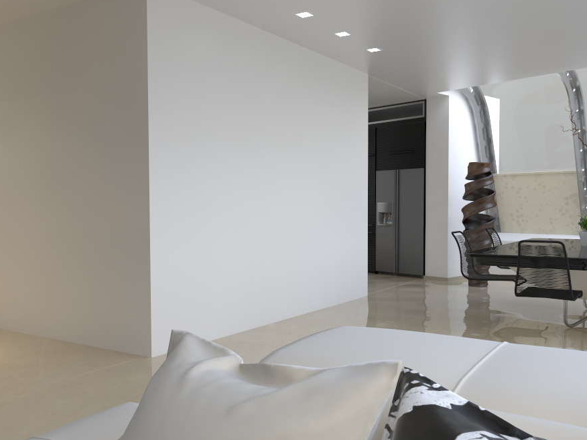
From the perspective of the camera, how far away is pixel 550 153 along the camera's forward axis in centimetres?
927

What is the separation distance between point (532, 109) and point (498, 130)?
663mm

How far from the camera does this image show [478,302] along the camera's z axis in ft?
23.8

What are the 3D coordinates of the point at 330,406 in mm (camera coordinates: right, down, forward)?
(50, 253, 797)

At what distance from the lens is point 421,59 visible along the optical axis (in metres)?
6.99

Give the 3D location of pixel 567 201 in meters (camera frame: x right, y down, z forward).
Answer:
(4.26, -0.28, 9.23)

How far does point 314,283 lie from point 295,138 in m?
1.64

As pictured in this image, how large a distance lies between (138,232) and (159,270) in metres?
0.35

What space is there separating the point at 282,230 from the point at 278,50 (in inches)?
72.0

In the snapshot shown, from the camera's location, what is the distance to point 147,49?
459cm

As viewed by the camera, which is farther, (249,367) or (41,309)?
(41,309)

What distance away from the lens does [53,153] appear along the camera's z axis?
5256 millimetres

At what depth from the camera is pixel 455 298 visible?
24.9 feet

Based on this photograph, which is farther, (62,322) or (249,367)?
(62,322)

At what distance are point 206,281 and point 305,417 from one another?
444 cm

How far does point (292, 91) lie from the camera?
6.28m

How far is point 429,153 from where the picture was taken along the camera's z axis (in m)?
9.53

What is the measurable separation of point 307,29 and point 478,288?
4.65 meters

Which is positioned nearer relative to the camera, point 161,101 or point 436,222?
point 161,101

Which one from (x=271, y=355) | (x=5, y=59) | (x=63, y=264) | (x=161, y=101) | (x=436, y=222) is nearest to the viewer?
(x=271, y=355)

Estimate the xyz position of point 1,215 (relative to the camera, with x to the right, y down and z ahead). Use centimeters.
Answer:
(-280, -4, 572)

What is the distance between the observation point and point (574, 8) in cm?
521

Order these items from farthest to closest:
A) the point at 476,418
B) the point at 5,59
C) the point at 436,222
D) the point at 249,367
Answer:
the point at 436,222 → the point at 5,59 → the point at 249,367 → the point at 476,418
